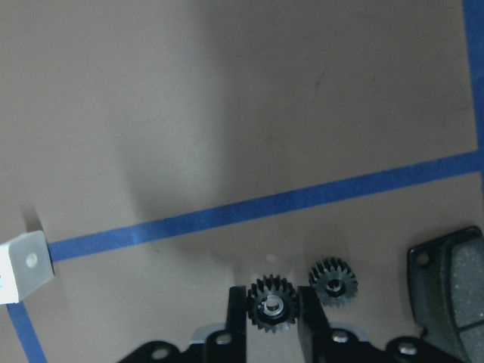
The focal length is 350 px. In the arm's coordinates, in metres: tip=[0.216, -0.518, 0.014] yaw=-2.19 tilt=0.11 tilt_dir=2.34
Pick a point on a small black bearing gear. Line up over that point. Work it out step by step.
Small black bearing gear: at (272, 311)
Spot straight below the gripper: (271, 308)
Error right in the image ≈ -0.001 m
Error up in the image ≈ 0.007 m
Image right, in the arm's axes = (cos(yaw), sin(yaw)) = (cos(-2.19), sin(-2.19)) = (-0.580, -0.814)
Image up, in the arm's axes = (-sin(yaw), cos(yaw)) = (0.814, -0.580)
Move = error right × image right + error up × image up = -0.001 × (-0.580, -0.814) + 0.007 × (0.814, -0.580) = (0.006, -0.003) m
New position = tip + move = (0.216, -0.518) + (0.006, -0.003) = (0.222, -0.521) m
Distance to move = √(0.006² + (-0.003)²) = 0.007 m
Lined up before moving (within 0.02 m)? 0.007 < 0.02, so yes
